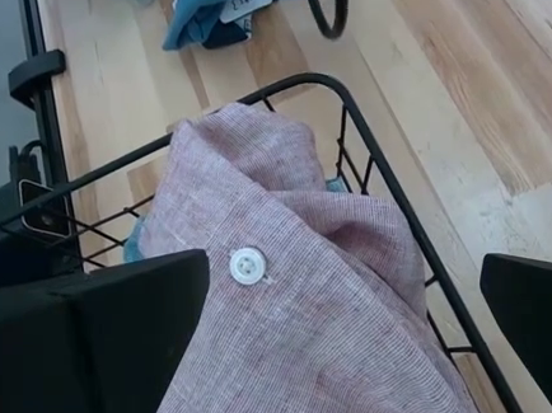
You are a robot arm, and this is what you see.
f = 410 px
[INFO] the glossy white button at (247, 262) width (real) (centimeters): 1.3
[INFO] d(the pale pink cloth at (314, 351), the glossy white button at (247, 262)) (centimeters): 4.0
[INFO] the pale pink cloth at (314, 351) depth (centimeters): 14.9
